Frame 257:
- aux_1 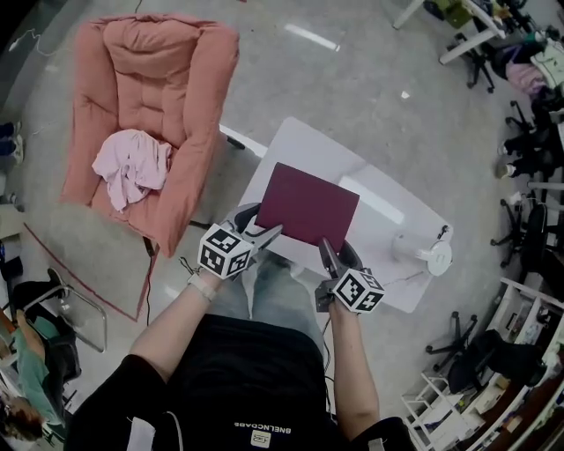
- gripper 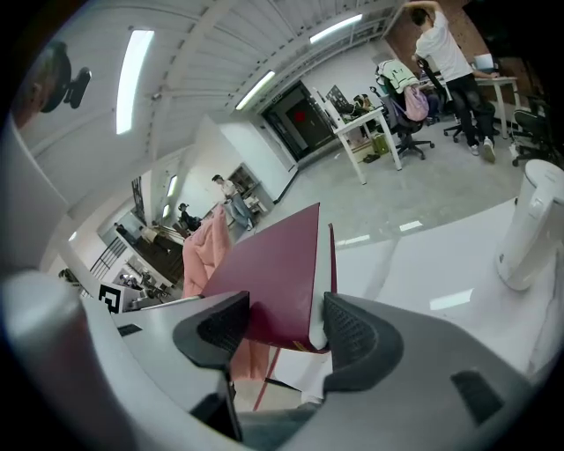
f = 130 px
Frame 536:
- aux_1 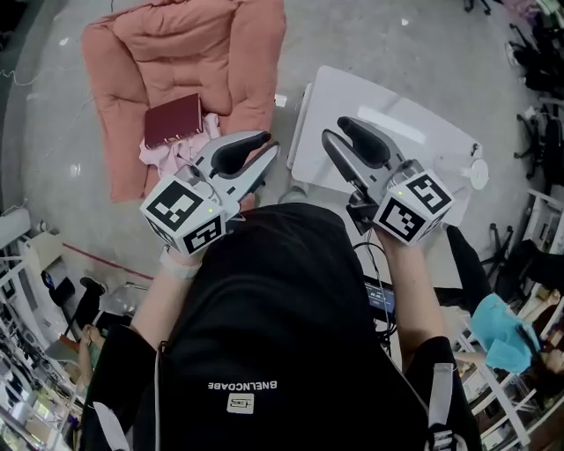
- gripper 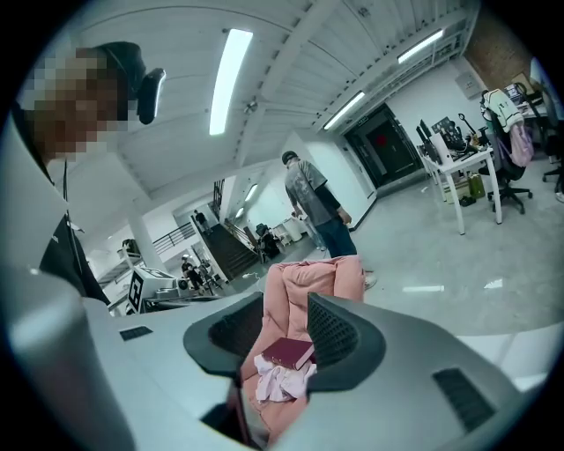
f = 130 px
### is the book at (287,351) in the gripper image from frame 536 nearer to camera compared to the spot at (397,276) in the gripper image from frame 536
yep

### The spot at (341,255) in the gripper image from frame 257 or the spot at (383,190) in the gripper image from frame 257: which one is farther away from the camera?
the spot at (383,190) in the gripper image from frame 257

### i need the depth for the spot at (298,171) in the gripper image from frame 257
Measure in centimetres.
500 cm

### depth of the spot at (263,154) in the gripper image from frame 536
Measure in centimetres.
338 cm

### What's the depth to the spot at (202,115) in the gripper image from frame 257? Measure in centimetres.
235 cm

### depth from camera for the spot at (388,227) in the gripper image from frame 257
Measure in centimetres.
95 cm

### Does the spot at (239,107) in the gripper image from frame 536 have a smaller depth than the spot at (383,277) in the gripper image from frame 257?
nope

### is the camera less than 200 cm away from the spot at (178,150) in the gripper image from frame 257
nope

